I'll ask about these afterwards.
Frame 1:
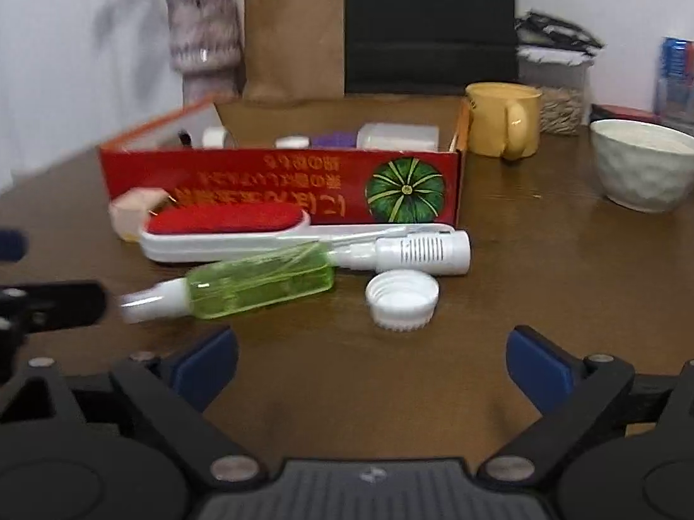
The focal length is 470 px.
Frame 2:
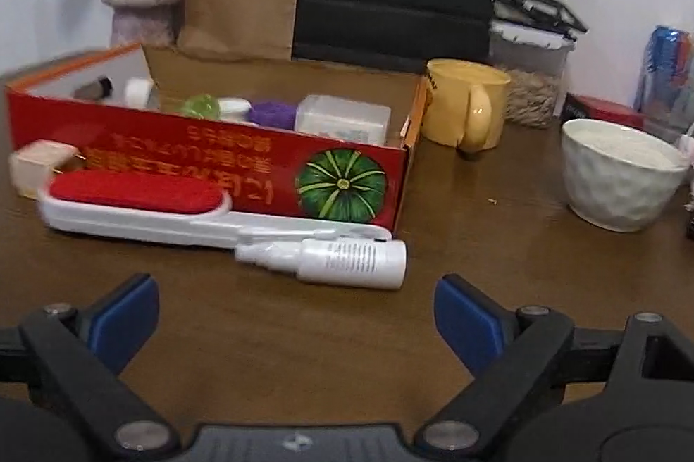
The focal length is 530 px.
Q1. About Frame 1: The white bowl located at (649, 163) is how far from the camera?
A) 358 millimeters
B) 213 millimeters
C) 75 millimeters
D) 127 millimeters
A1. A)

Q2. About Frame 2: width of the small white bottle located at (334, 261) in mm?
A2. 25 millimeters

